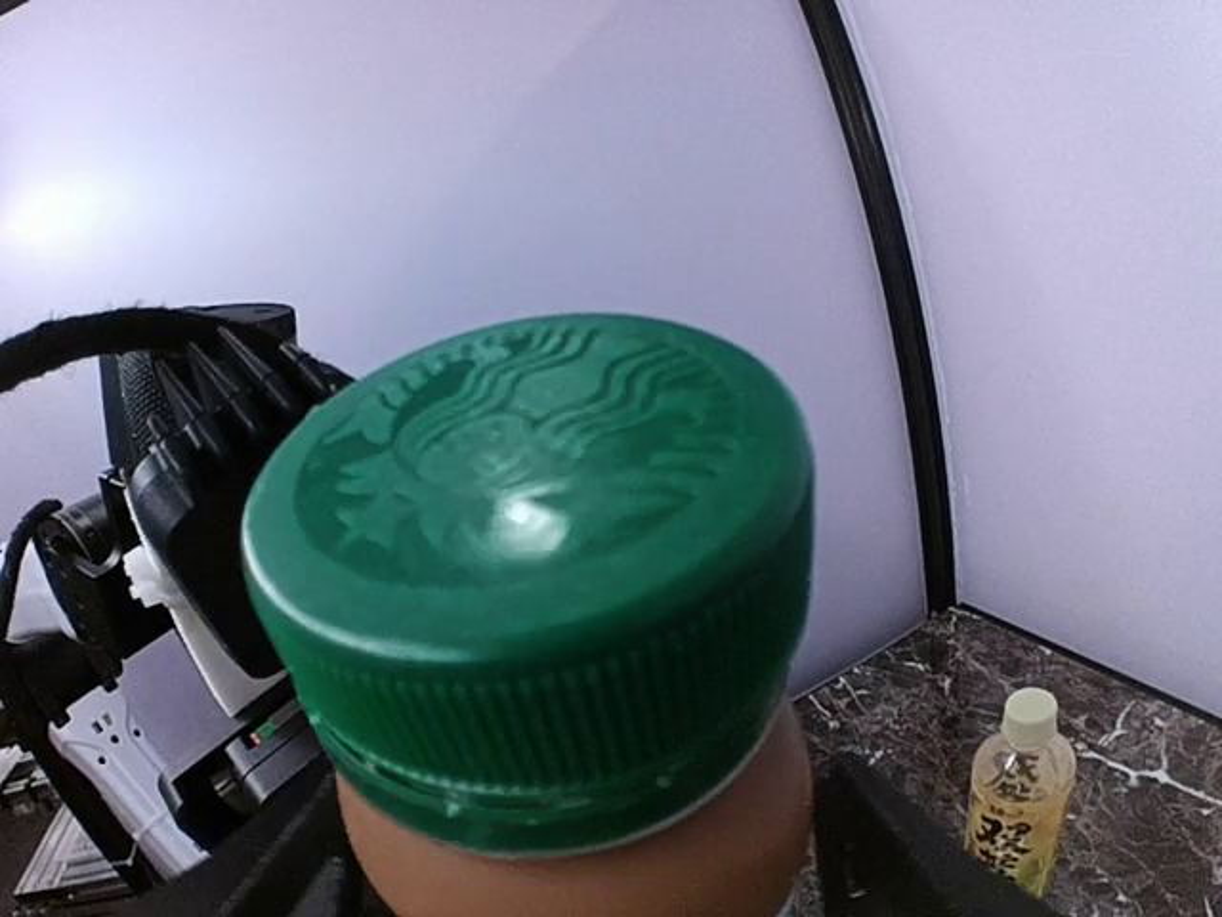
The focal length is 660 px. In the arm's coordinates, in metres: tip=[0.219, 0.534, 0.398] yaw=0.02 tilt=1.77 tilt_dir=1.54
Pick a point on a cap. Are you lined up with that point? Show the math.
Cap: pixel (537, 554)
Where the gripper would land if lowered straight down: (595, 792)
Gap right in the image: about 0.008 m (measured in the arm's xy plane; from this camera angle, the point appears left of the landing spot)
Gap up in the image: about -0.026 m (measured in the arm's xy plane; from this camera angle, the point appears above the landing spot)
Image right, in the arm's axes = (cos(yaw), sin(yaw)) = (cos(0.02), sin(0.02)) = (1.000, 0.020)
Image up, in the arm's axes = (-sin(yaw), cos(yaw)) = (-0.020, 1.000)
Move = gap right * image right + gap up * image up = 0.008 * (1.000, 0.020) + (-0.026) * (-0.020, 1.000) = (0.009, -0.026) m
Goal = tip + move = (0.219, 0.534) + (0.009, -0.026) = (0.228, 0.508) m
Length of the move = sqrt(0.009^2 + (-0.026)^2) = 0.028 m
Lined up (within 0.02 m)? 0.028 >= 0.02, so no
